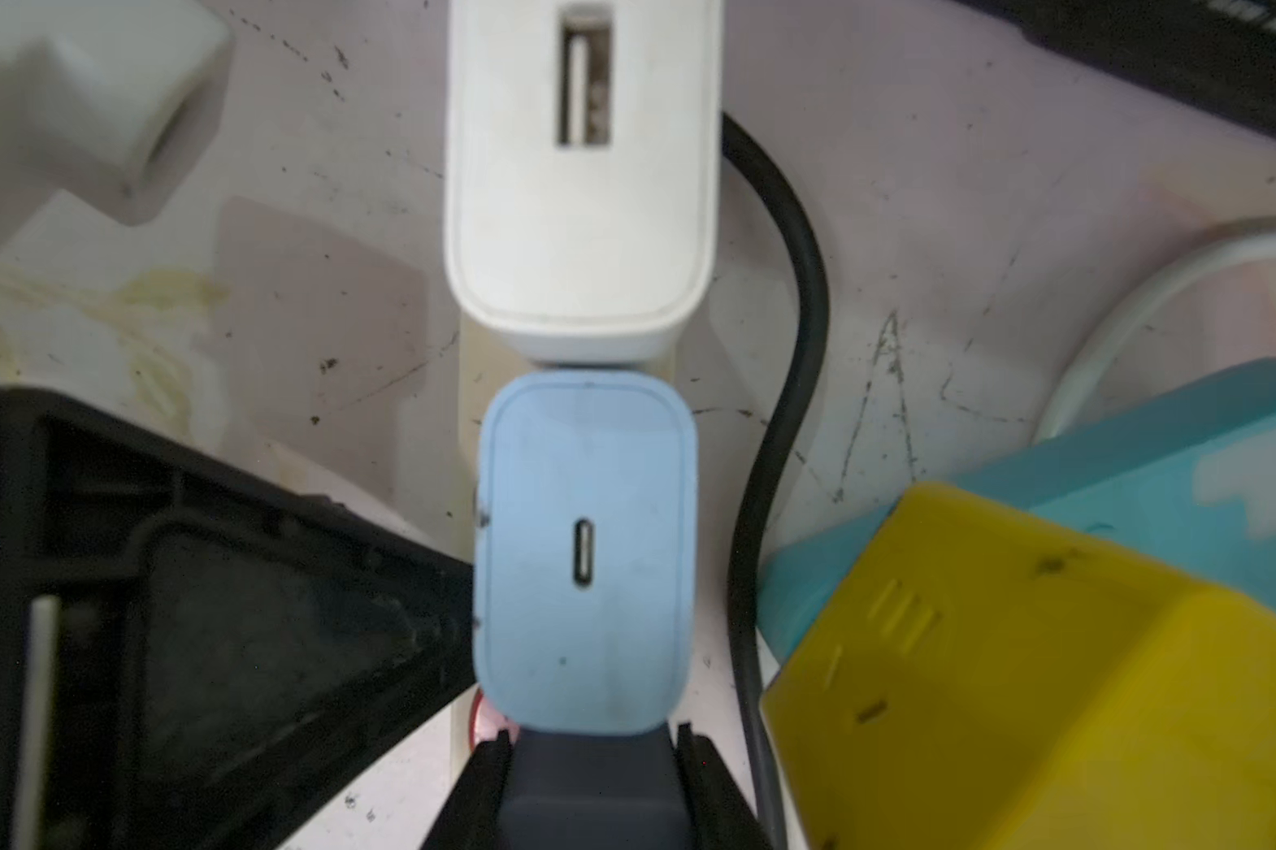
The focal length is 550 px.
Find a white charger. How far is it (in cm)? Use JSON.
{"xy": [584, 70], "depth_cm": 6.1}
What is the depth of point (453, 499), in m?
0.143
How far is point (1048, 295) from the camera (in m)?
0.148
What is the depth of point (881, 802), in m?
0.074
